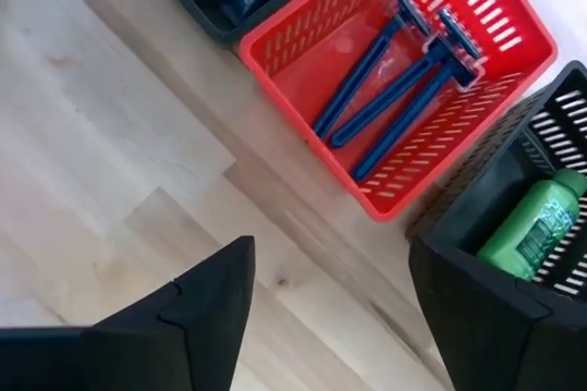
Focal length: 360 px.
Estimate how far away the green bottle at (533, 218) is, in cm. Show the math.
Actual span ≈ 3.7 cm
Opposite edges: (517, 205), (560, 240)
Span in pixels = √((560 − 517)² + (240 − 205)²) = 55 px
Distance = focal length × actual span ÷ span in pixels = 360 × 3.7 ÷ 55 = 24.2 cm
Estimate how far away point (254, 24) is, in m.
0.17
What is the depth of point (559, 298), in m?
0.07
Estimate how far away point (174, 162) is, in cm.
21.0
